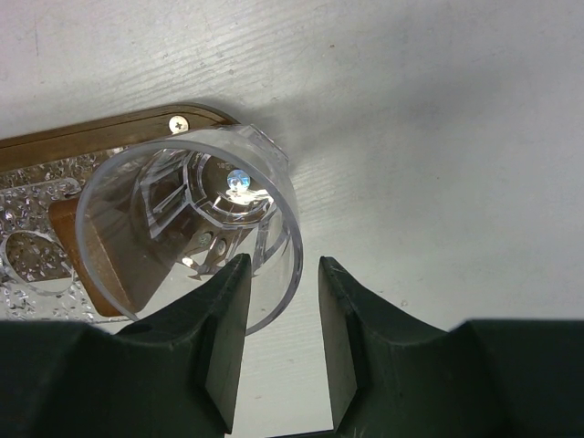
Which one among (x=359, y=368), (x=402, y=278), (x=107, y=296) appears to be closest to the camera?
(x=359, y=368)

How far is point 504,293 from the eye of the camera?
0.258m

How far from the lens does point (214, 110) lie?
0.717 feet

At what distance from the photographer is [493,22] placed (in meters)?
0.189

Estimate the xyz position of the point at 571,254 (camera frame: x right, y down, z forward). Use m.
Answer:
(0.191, 0.025, 0.240)

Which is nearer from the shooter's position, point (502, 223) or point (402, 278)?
point (502, 223)

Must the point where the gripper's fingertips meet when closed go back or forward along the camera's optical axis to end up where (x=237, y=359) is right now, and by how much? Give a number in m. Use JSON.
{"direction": "back", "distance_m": 0.036}

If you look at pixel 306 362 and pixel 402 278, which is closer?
pixel 402 278

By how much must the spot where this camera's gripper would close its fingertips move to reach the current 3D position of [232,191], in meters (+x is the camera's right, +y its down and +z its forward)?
(-0.033, -0.035, 0.074)

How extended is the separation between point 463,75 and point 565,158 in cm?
8.3

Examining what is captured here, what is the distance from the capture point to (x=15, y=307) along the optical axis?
0.279 metres

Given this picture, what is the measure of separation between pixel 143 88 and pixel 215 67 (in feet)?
0.158

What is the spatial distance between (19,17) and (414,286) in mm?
307

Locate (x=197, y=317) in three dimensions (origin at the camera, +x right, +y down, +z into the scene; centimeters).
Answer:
(-2.1, 2.3, 8.2)

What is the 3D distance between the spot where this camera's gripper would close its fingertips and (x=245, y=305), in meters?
0.027

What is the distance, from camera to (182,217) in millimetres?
212

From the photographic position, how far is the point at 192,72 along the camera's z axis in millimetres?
215

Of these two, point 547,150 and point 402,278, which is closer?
point 547,150

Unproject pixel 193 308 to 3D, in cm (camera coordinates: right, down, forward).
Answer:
(-2.3, 2.2, 8.7)

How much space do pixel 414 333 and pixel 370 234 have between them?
181 millimetres

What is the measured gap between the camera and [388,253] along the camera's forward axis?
0.253m

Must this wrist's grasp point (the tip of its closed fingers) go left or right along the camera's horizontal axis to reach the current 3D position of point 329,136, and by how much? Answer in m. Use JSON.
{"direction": "right", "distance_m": 0.028}

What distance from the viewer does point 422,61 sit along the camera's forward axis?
0.201 meters

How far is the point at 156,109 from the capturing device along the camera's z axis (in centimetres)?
20.1

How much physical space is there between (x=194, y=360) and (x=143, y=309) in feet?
0.369

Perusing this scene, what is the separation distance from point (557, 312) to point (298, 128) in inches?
9.11

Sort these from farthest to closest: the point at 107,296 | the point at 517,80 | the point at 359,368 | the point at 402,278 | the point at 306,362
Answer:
1. the point at 306,362
2. the point at 402,278
3. the point at 517,80
4. the point at 107,296
5. the point at 359,368
